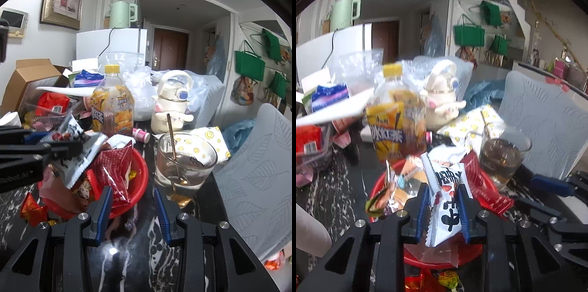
Operator: The cardboard box located at 31,79 — depth?
[A] 87 centimeters
[B] 30 centimeters
[C] 148 centimeters
[D] 51 centimeters
Robot: B
Operator: Which one is more distant from the lens: the iced tea bottle located at 113,108 or the bowl located at 143,171?
[A] the bowl
[B] the iced tea bottle
Robot: B
Operator: At what distance from the camera does the cream flask located at 172,101 appear?
[A] 33 centimeters
[B] 18 centimeters
Robot: A
Operator: What's the z-distance of the red packet located at 116,171 from the camera?
[A] 17 centimeters
[B] 33 centimeters
Robot: A
Operator: Which sits in front relative to the camera, the spoon located at 173,142 or pixel 133,94?
[A] the spoon located at 173,142
[B] pixel 133,94
Robot: A
Operator: Estimate, in the real 3D scene, the distance from the bowl located at 143,171 to the cream flask located at 172,101.
[A] 42 centimeters
[B] 87 centimeters
[C] 21 centimeters
Robot: C
Operator: What distance separates pixel 21,164 from the camera?
[A] 11 centimeters
[B] 6 centimeters
Robot: B
